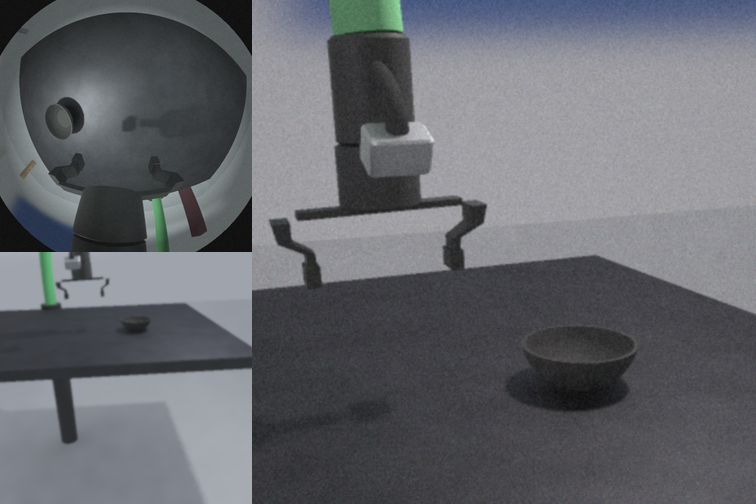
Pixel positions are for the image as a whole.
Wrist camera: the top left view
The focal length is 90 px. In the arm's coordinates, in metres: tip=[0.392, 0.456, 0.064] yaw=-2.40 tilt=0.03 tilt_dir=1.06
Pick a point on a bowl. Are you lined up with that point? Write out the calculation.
Bowl: pixel (59, 121)
Spot straight below the gripper: (120, 131)
Gap right in the image ≈ -0.170 m
Gap up in the image ≈ 0.019 m
Image right, in the arm's axes = (cos(yaw), sin(yaw)) = (cos(-2.40), sin(-2.40)) = (-0.737, -0.675)
Image up, in the arm's axes = (-sin(yaw), cos(yaw)) = (0.675, -0.737)
Move = gap right · image right + gap up · image up = -0.170 · (-0.737, -0.675) + 0.019 · (0.675, -0.737) = (0.138, 0.101) m
Goal = tip + move = (0.392, 0.456) + (0.138, 0.101) = (0.530, 0.557) m
Length of the move = √(0.138² + 0.101²) = 0.171 m
Lined up (within 0.02 m)? 0.171 ≥ 0.02, so no
